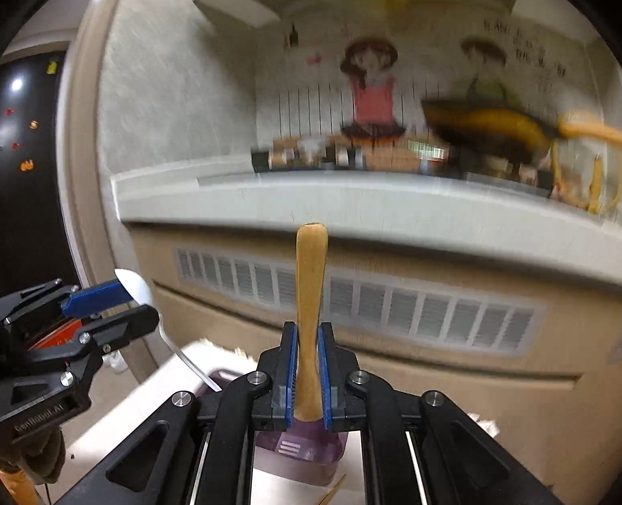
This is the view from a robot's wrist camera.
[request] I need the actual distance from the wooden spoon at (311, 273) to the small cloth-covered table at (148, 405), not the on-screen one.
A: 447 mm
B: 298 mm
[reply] A
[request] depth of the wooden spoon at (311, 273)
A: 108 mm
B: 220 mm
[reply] A
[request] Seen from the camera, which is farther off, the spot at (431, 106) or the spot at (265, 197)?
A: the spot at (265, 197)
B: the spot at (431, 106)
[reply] B
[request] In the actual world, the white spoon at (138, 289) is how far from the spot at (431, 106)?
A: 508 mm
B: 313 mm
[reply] A
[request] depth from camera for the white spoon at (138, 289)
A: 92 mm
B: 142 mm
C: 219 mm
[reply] B
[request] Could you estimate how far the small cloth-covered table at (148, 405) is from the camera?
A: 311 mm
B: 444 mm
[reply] A
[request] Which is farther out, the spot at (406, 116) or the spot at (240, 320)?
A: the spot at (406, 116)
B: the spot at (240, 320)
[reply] A
